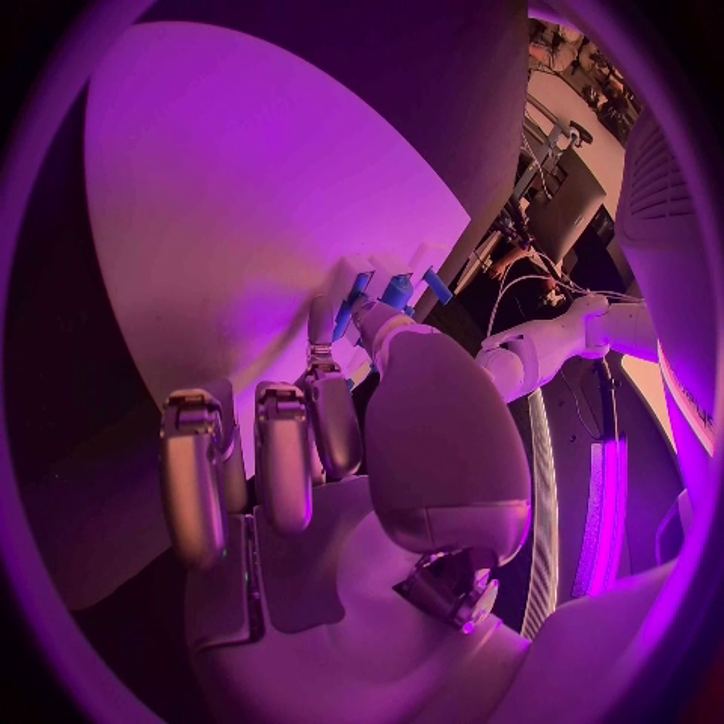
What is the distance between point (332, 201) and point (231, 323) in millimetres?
64

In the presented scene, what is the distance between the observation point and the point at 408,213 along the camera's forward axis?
0.132 meters

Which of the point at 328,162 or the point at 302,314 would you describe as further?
the point at 302,314

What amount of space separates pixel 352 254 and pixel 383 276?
0.028 m

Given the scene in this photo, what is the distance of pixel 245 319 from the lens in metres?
0.087

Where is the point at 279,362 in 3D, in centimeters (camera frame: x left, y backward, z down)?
(5.5, -13.9, 0.1)

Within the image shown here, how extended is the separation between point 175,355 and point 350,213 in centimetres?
9.8

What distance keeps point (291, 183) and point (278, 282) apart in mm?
39

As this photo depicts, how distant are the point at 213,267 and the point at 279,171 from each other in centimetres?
3.5

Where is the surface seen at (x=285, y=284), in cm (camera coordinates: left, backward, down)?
(3.5, -9.4, -3.1)

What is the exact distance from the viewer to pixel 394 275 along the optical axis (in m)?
0.139

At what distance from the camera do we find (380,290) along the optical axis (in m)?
0.143

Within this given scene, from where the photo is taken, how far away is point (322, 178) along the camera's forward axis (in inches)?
2.68

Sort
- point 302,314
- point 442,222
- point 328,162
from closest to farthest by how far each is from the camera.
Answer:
point 328,162 → point 302,314 → point 442,222

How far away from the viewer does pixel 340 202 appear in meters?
0.084

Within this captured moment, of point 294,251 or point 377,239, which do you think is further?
point 377,239

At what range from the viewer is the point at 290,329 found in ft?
0.405

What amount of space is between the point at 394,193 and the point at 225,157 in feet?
0.318

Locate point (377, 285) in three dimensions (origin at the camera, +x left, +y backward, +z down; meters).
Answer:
(-0.015, -0.140, -0.043)

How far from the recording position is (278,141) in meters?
0.046

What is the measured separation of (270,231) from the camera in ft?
0.224

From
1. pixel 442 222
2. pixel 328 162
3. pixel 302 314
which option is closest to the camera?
pixel 328 162

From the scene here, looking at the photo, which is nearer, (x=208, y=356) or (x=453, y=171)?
(x=208, y=356)
